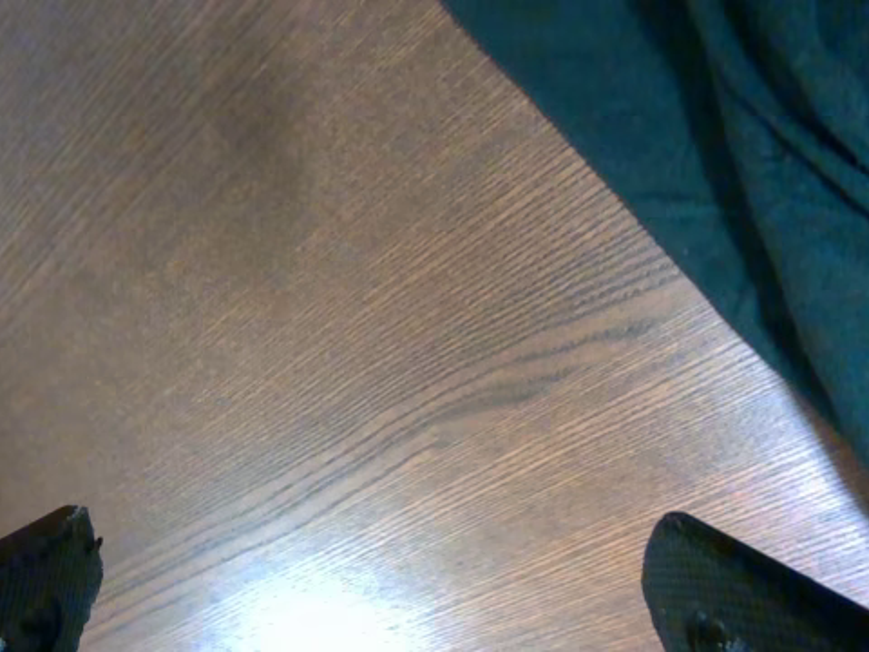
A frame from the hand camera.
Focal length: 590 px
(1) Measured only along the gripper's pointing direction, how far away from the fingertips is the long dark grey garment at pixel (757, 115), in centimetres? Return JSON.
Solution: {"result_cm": 12.2}
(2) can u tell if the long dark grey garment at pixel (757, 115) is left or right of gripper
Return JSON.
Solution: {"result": "right"}
